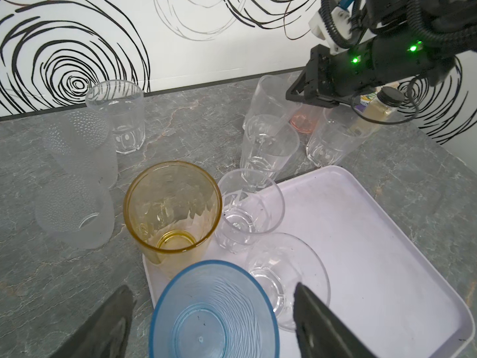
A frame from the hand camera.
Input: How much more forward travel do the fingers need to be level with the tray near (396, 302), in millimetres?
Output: ~127 mm
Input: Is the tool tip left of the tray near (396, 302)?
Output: yep
